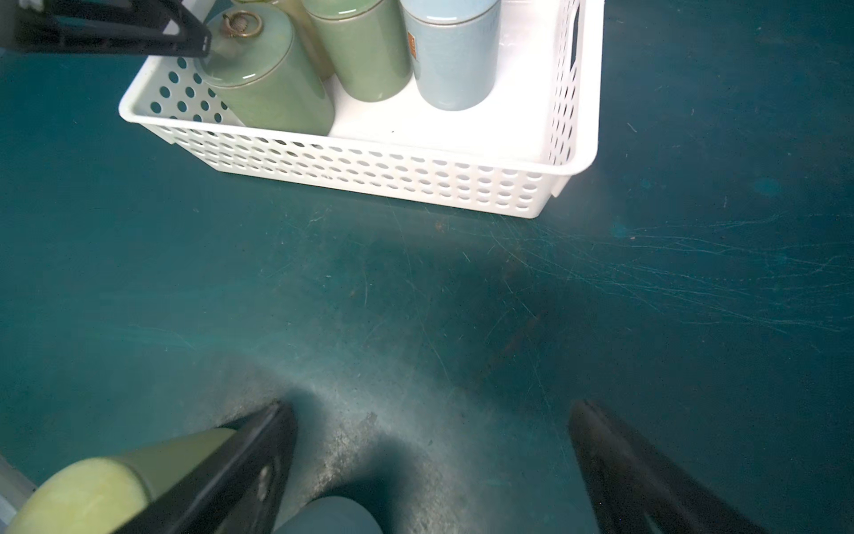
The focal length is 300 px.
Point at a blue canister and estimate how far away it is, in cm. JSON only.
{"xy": [455, 28], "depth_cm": 21.9}
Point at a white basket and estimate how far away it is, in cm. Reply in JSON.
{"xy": [485, 175], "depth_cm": 20.1}
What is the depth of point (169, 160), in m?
0.317
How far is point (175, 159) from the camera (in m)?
0.317
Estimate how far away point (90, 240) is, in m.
0.295
